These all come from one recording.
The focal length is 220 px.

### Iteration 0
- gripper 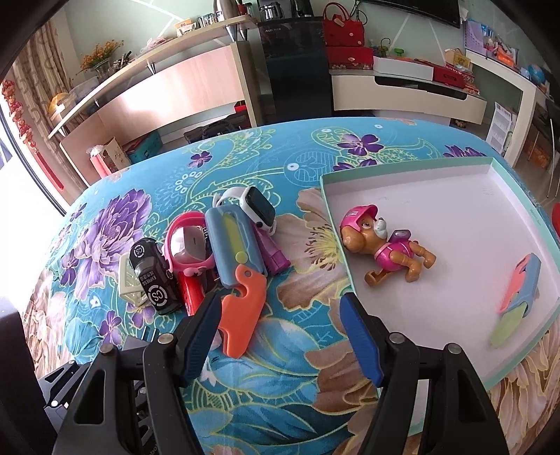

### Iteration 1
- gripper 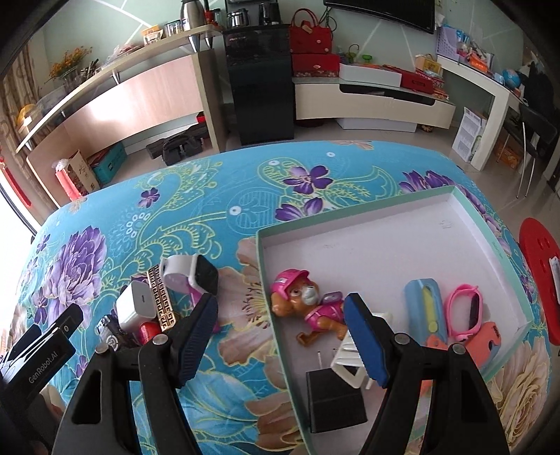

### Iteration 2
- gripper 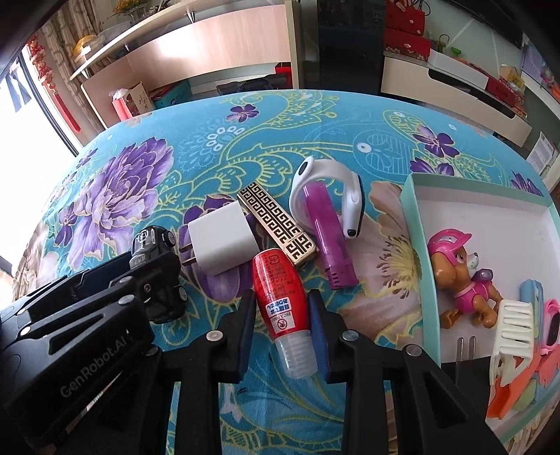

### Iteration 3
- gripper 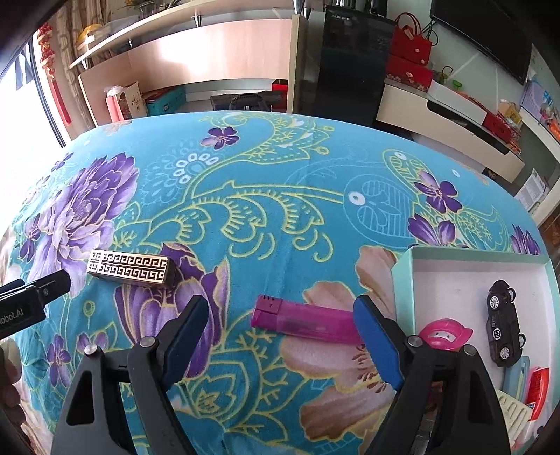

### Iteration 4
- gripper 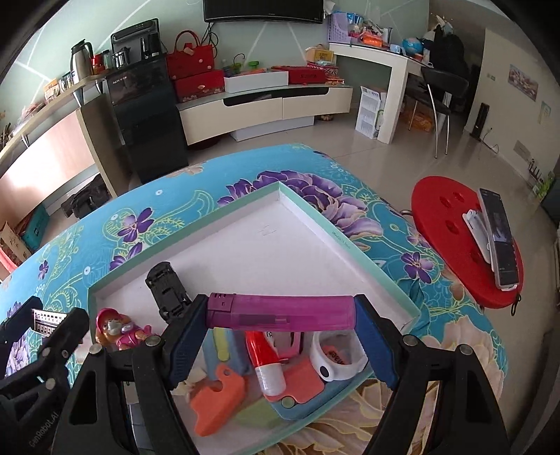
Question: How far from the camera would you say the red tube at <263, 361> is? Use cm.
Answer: 13.9 cm

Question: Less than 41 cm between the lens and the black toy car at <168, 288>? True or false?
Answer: true

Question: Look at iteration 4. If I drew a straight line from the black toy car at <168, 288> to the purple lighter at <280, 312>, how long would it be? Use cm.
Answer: 14.0 cm

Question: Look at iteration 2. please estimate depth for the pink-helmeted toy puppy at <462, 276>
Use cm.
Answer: 9.5 cm

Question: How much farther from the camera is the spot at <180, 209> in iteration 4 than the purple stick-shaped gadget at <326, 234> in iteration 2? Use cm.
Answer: 15.0 cm

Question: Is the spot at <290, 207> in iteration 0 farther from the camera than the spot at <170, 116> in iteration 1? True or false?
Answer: false

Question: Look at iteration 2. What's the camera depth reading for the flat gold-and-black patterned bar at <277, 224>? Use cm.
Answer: 15.1 cm

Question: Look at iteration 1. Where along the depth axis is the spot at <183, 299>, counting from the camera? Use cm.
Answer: 20.8 cm

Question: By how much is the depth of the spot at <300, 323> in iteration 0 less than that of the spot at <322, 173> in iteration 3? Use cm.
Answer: 2.9 cm

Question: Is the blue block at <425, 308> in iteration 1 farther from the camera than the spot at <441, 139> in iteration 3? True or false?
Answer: false

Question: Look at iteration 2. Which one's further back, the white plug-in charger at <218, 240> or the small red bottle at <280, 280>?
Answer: the white plug-in charger

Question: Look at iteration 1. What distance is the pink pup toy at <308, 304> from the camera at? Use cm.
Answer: 16.3 cm

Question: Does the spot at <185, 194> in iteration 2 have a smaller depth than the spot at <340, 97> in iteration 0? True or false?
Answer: true

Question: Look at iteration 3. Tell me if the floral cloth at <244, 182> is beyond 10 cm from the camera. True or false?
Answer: true

